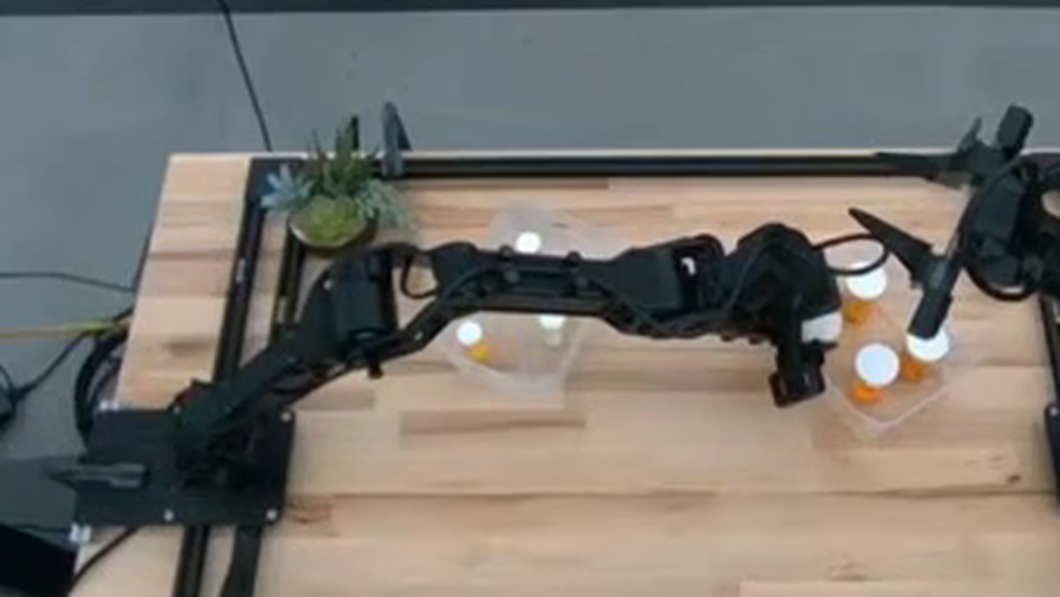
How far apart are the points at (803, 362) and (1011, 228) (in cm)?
31.9
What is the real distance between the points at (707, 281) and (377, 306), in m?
0.280
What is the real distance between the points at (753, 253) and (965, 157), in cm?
19.5
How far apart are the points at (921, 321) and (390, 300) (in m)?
0.409
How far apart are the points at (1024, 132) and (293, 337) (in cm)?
59.9
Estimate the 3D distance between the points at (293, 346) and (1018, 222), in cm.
57.3
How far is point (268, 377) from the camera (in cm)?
84.0
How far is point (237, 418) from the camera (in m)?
0.876
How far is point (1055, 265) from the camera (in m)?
0.707
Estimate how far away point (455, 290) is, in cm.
75.8
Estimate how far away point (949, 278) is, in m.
0.743
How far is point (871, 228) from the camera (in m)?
0.755
